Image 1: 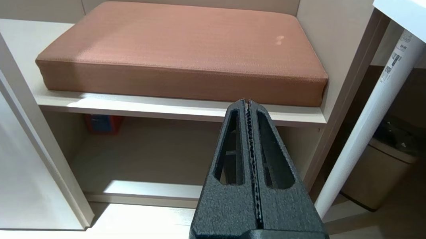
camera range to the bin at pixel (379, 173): 79.4 centimetres
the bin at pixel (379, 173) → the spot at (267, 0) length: 69.1 centimetres
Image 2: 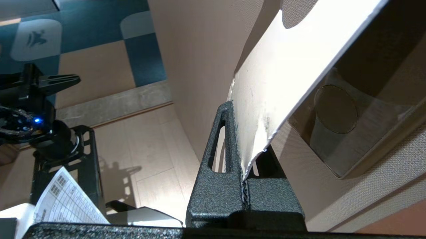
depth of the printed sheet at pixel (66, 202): 34.1 centimetres
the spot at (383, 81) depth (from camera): 11.0 centimetres
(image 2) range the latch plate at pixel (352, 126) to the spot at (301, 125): 4.8 centimetres
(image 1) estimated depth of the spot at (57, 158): 62.7 centimetres
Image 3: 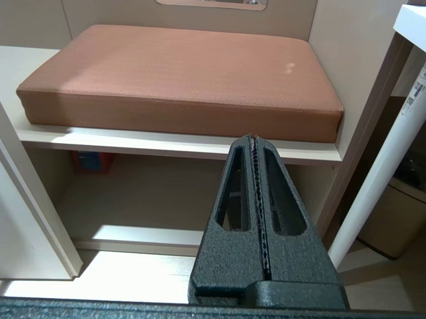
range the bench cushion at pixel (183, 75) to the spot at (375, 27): 39.0 centimetres
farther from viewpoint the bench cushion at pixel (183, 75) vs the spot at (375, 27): the bench cushion at pixel (183, 75)
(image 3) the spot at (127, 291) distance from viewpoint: 79.7 centimetres
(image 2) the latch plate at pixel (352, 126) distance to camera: 13.4 centimetres
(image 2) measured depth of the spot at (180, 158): 113.8 centimetres
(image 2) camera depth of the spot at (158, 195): 103.2 centimetres
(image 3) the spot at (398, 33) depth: 42.3 centimetres
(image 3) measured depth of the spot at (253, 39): 87.3 centimetres
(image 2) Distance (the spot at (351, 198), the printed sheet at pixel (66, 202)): 39.1 centimetres
